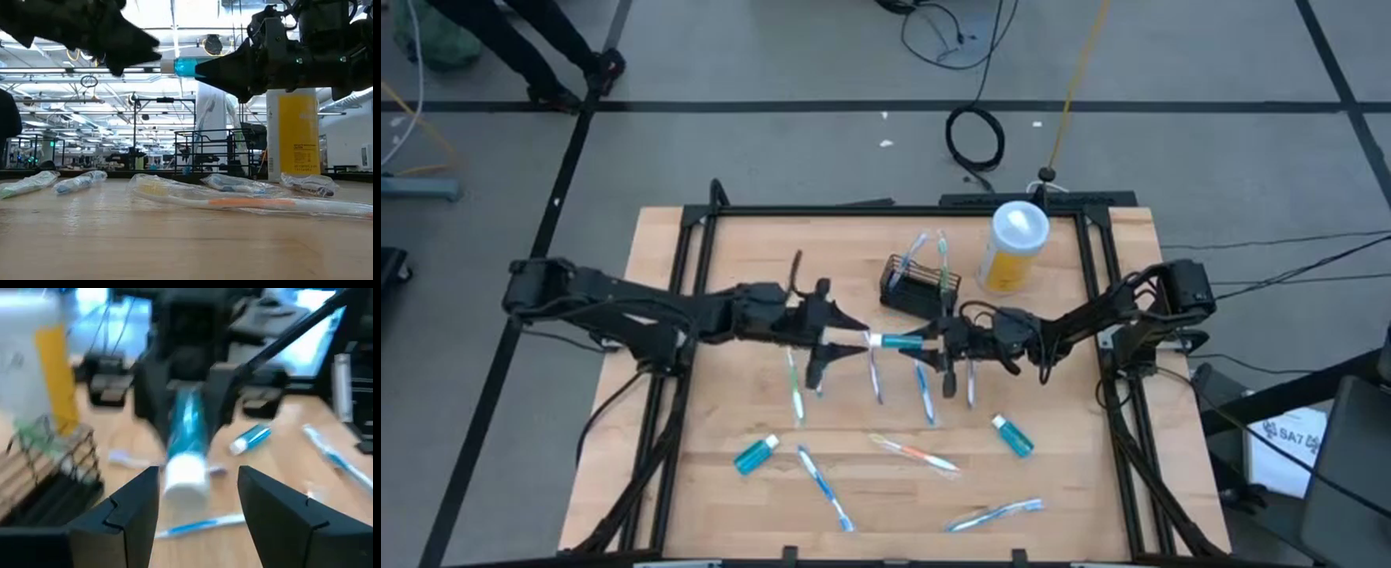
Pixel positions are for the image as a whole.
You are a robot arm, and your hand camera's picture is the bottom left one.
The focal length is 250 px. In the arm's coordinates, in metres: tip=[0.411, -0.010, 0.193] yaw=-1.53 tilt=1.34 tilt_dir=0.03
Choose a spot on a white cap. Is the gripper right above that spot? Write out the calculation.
White cap: at (184, 478)
Where the gripper would land: (197, 476)
Error right in the picture ≈ -0.005 m
Error up in the picture ≈ -0.002 m
Picture right, in the arm's axes = (cos(yaw), sin(yaw)) = (cos(-1.53), sin(-1.53)) = (0.041, -0.999)
Picture up, in the arm's axes = (-sin(yaw), cos(yaw)) = (0.999, 0.041)
Move = error right · picture right + error up · picture up = -0.005 · (0.041, -0.999) + (-0.002) · (0.999, 0.041) = (-0.002, 0.005) m
Target = tip + move = (0.411, -0.010) + (-0.002, 0.005) = (0.409, -0.005) m
Length of the move = √((-0.002)² + 0.005²) = 0.005 m
Lined up (within 0.02 m)? 0.005 < 0.02, so yes
